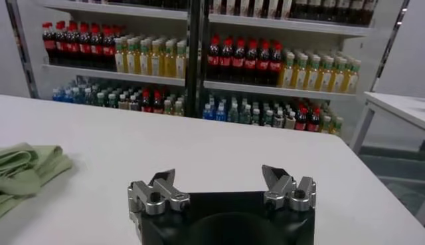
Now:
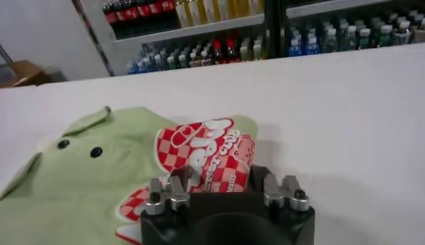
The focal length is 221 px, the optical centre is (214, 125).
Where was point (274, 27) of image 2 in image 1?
[192, 91]
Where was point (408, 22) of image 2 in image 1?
[281, 111]
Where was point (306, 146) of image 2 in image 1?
[143, 167]
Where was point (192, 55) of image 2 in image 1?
[121, 96]
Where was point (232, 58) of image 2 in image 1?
[156, 107]
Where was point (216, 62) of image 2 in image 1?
[142, 108]
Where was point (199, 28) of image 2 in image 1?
[132, 76]
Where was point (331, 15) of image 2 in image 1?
[238, 94]
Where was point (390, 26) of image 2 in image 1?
[272, 111]
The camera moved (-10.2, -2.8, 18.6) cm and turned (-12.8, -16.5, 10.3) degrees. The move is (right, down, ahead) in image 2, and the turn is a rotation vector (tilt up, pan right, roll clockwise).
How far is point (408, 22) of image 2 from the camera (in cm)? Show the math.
Match in image 1: (281, 111)
Lens distortion: small
Without the rotation = (281, 111) rotated by (12.8, 16.5, -10.3) degrees = (356, 33)
Disparity in x = 356 - 408 = -52 px
Pixels from centre = 356 - 214 = 142 px
Depth = (focal length * move right - pixels from centre * move ahead) / disparity = (221 * (-10.2) - 142 * 18.6) / (-52) = (-2254.2 - 2641.2) / (-52) = -4895.4 / (-52) = 94.1 cm
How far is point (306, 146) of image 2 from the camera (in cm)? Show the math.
Match in image 1: (143, 167)
Lens distortion: small
Without the rotation = (143, 167) rotated by (12.8, 16.5, -10.3) degrees = (213, 122)
Disparity in x = 213 - 306 = -93 px
Pixels from centre = 213 - 214 = -1 px
Depth = (focal length * move right - pixels from centre * move ahead) / disparity = (221 * (-10.2) - (-1) * 18.6) / (-93) = (-2254.2 - (-18.6)) / (-93) = -2235.6 / (-93) = 24.0 cm
